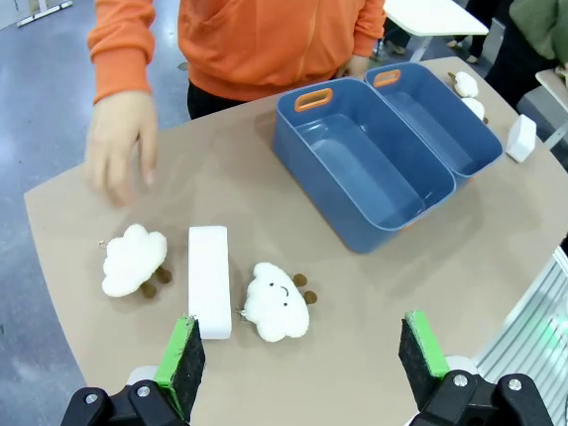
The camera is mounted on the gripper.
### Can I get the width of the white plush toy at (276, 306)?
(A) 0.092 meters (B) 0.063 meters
(A)

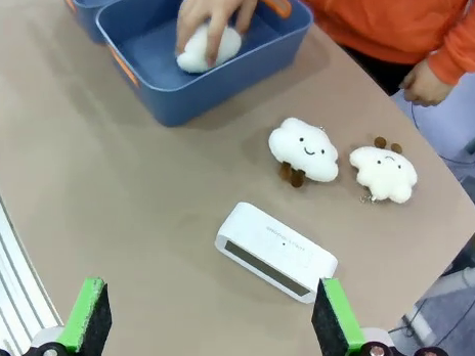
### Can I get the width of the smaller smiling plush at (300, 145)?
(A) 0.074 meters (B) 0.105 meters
(A)

